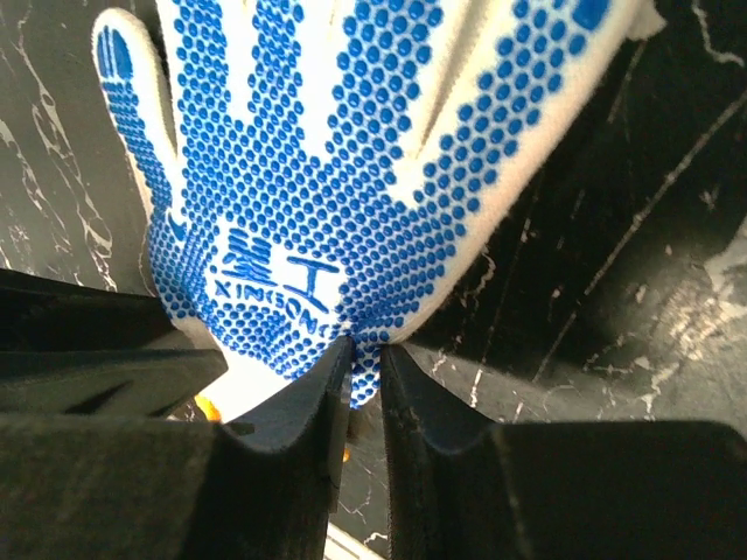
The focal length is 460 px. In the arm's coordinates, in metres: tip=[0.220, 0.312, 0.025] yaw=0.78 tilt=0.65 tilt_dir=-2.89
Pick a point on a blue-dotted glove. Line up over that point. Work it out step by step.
Blue-dotted glove: pixel (341, 148)
Where the gripper would land: (366, 345)
Gap right in the picture ~ -0.005 m
Gap up in the picture ~ 0.064 m
Picture right, in the arm's axes = (cos(yaw), sin(yaw)) = (cos(0.78), sin(0.78)) = (0.711, 0.703)
Picture up, in the arm's axes = (-sin(yaw), cos(yaw)) = (-0.703, 0.711)
Move = gap right * picture right + gap up * picture up = -0.005 * (0.711, 0.703) + 0.064 * (-0.703, 0.711) = (-0.049, 0.042) m
Target = tip + move = (0.220, 0.312) + (-0.049, 0.042) = (0.171, 0.354) m
Length of the move = sqrt((-0.049)**2 + 0.042**2) = 0.065 m
Already lined up (within 0.02 m)? 0.065 >= 0.02, so no
